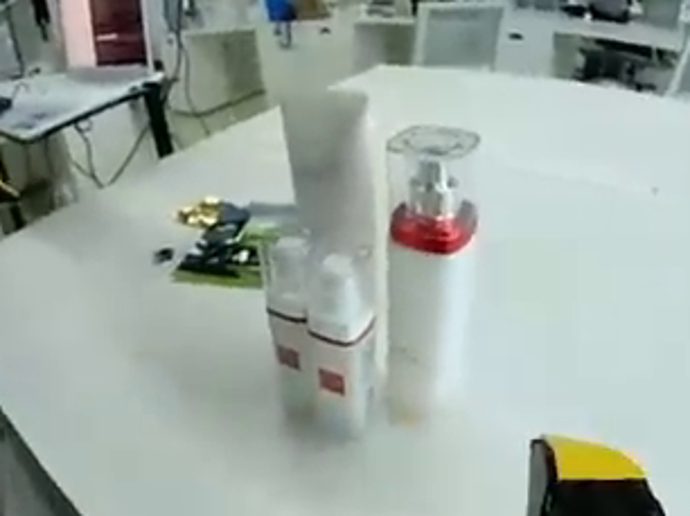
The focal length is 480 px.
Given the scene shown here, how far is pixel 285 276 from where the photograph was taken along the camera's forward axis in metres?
0.23

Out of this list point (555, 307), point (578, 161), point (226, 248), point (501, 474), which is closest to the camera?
point (501, 474)

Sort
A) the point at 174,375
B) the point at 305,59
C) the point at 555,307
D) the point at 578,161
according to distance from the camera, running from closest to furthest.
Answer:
the point at 174,375 → the point at 555,307 → the point at 578,161 → the point at 305,59

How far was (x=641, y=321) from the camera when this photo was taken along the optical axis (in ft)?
1.08

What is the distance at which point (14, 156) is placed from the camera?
57.61 inches

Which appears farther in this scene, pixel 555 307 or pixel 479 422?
pixel 555 307

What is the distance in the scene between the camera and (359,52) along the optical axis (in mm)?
2560

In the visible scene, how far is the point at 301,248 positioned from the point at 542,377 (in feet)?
0.63

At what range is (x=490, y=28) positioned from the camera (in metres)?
1.81

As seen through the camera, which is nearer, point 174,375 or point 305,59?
point 174,375

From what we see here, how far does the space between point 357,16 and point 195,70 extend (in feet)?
4.88

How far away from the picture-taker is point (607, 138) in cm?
66.6

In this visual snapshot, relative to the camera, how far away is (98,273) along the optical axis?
17.27 inches

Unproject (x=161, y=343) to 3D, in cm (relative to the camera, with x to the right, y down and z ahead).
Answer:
(-14.1, 6.9, 34.7)

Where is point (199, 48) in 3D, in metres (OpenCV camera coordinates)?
(-1.090, -1.640, 3.306)

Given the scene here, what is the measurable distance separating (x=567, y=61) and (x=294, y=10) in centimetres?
174.1

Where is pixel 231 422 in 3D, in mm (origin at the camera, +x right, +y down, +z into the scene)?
(-68, 106, 282)

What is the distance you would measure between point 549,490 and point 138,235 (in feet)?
1.67

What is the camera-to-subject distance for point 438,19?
5.622 ft

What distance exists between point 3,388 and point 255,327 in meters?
0.21

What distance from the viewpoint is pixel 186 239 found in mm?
489

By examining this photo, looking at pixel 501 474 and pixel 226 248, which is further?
pixel 226 248

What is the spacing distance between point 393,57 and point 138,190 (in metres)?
2.28
